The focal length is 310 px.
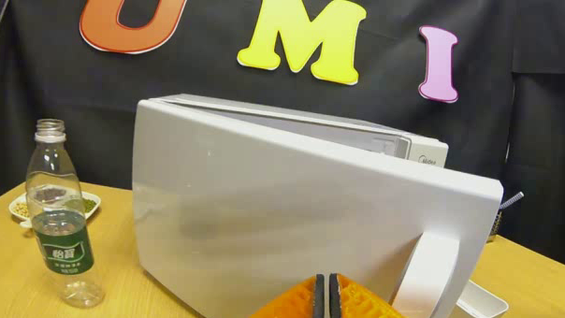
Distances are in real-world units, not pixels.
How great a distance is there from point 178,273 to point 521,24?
1433 mm

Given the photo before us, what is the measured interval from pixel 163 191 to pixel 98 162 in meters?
0.500

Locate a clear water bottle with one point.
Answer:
(61,226)

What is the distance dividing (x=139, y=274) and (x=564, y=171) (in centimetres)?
122.6

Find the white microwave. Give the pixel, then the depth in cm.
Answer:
[303, 209], 17.3 cm

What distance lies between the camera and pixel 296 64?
0.733m

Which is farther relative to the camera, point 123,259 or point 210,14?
point 210,14

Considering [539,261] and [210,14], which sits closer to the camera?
[539,261]

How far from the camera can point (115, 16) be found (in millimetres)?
559

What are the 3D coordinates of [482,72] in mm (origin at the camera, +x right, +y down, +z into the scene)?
(702, -353, 850)

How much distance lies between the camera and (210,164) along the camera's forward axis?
0.688 feet

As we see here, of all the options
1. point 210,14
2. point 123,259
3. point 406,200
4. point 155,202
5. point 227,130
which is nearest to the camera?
point 406,200

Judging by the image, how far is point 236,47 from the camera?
2.231ft

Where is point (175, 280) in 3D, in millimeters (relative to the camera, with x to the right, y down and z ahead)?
(-113, 137, 267)

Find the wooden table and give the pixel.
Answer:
(14, 310)

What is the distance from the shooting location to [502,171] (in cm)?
93.0

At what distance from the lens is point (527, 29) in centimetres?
79.9

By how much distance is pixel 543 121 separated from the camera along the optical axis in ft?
2.520

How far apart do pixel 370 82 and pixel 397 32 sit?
21.7 centimetres

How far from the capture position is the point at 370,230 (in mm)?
153
